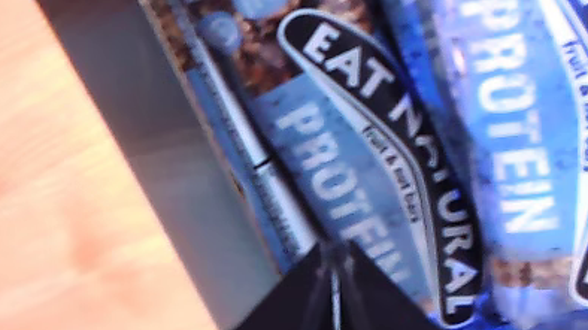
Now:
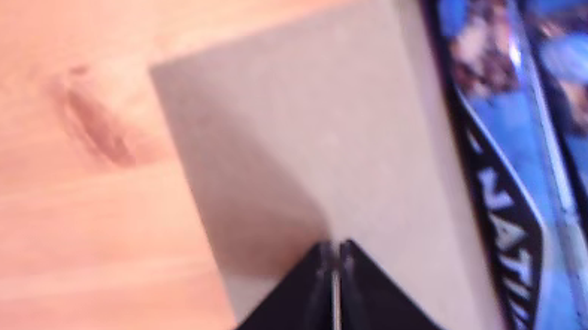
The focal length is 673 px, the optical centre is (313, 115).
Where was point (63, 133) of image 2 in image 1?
out of view
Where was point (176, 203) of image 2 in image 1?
[18, 233]
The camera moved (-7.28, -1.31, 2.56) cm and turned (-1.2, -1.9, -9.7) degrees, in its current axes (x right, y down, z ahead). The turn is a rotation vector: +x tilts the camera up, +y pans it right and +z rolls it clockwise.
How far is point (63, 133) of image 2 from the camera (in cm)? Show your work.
Match in image 1: out of view, so can't triangulate
Depth by eye ≈ 30.5 cm
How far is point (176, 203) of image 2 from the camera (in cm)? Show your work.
Match in image 1: (18, 233)
Lens distortion: small
With the camera's turn undone = (18, 233) rotated by (1.2, 1.9, 9.7) degrees = (31, 168)
Parallax in x = 31 - 176 = -145 px
Pixels from centre = 31 - 313 = -282 px
Depth = (focal length · move right - pixels from centre · move ahead) / parallax = (673 · (-7.28) - (-282) · 2.56) / (-145) = (-4899.44 - (-721.92)) / (-145) = -4177.52 / (-145) = 28.8 cm
